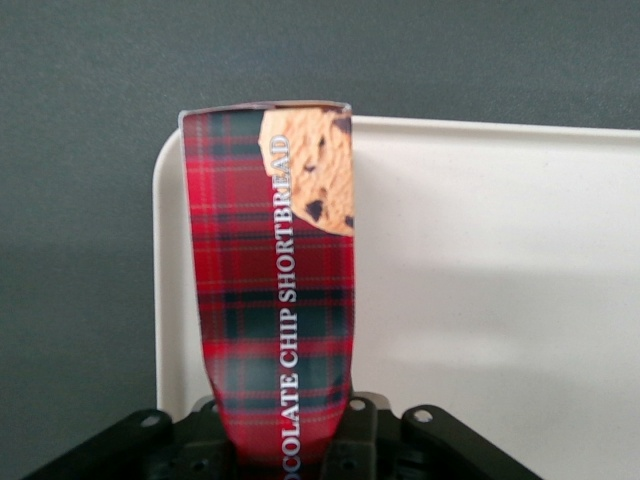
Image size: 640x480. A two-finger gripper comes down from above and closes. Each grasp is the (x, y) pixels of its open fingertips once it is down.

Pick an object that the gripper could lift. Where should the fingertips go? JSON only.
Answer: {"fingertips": [[472, 156], [478, 98]]}

